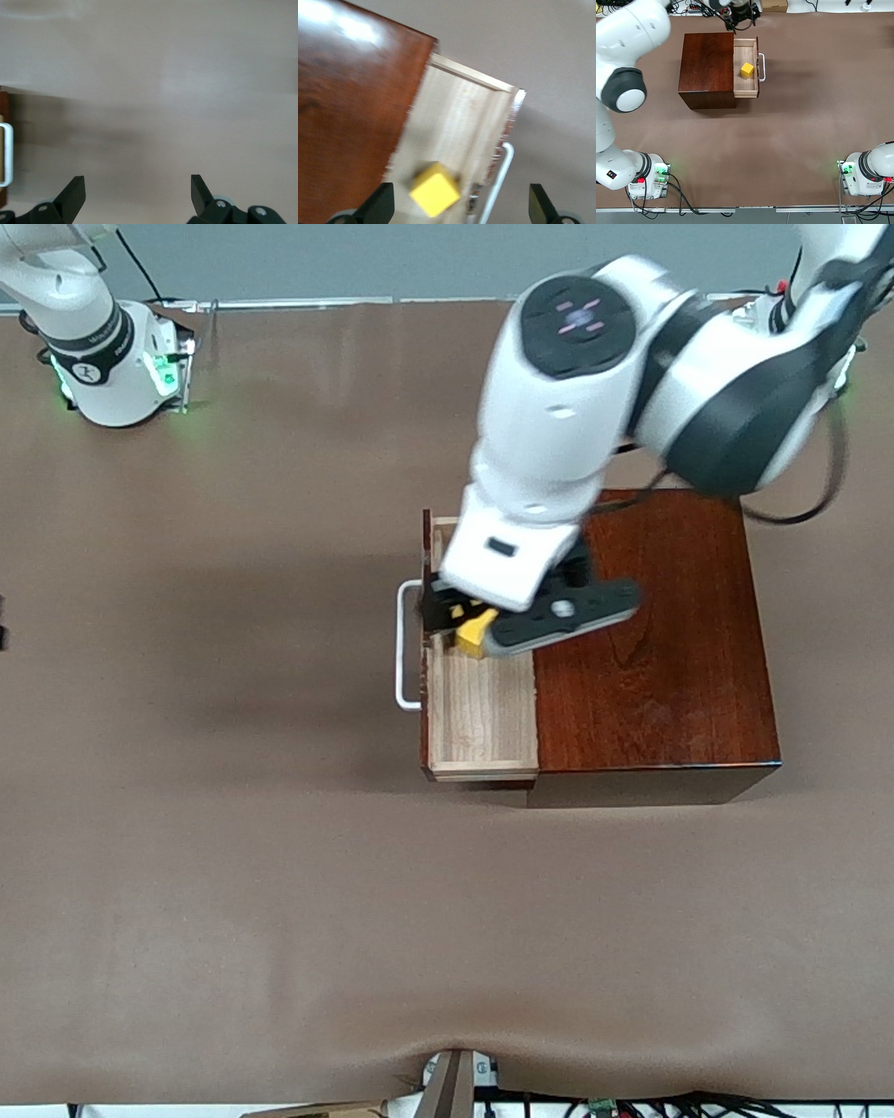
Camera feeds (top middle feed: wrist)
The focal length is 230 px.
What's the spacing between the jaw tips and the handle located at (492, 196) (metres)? 0.212
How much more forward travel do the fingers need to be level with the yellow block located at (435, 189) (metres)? 0.158
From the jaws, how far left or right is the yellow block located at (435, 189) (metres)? left: 0.047
